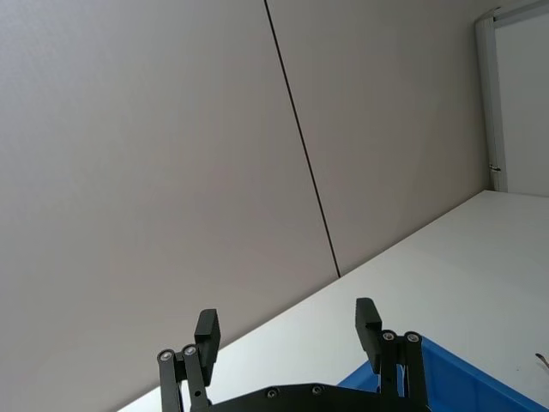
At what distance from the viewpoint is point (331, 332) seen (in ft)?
1.539

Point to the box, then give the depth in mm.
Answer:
[463, 385], 295 mm

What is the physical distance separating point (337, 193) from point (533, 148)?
0.395m

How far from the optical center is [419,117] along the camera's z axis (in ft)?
2.077

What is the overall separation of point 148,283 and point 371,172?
409mm

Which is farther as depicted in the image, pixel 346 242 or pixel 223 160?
pixel 346 242

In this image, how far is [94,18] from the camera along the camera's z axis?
38.7 cm

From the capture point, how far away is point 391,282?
0.537 m

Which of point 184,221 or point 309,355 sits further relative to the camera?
point 184,221

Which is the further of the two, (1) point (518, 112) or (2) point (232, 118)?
(1) point (518, 112)

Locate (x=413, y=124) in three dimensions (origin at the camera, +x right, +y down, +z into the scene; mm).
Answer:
(258, -144, 630)

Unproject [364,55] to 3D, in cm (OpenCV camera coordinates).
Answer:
(14.6, -24.1, 55.7)

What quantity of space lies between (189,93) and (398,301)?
1.358 ft

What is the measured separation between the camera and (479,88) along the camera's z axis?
2.261ft

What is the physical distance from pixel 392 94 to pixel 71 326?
0.604m

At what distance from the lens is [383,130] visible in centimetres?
60.1

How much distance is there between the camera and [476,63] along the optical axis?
0.672 meters

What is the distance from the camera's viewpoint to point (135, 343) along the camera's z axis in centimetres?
46.1
